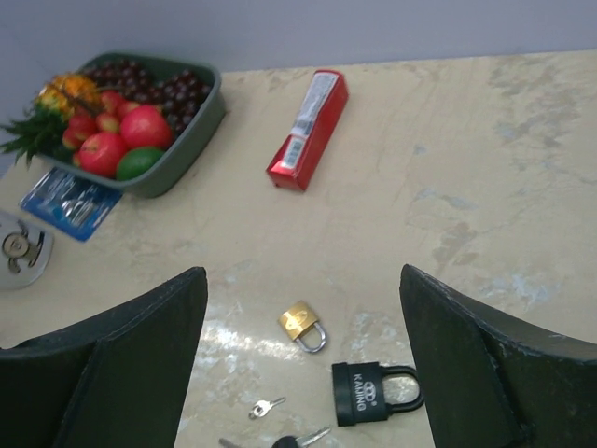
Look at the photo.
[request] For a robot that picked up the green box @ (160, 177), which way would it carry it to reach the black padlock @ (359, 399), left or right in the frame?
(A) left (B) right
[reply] (B)
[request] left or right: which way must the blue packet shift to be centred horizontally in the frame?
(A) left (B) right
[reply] (B)
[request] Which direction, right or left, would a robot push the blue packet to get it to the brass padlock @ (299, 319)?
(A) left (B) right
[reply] (B)
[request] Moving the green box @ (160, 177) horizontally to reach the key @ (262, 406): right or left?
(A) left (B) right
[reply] (B)
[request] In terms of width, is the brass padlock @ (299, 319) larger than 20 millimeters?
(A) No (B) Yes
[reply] (B)
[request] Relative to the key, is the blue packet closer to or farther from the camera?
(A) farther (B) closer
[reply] (A)
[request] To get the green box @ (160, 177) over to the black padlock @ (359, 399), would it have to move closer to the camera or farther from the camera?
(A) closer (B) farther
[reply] (A)
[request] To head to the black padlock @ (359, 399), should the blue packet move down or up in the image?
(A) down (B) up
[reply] (A)
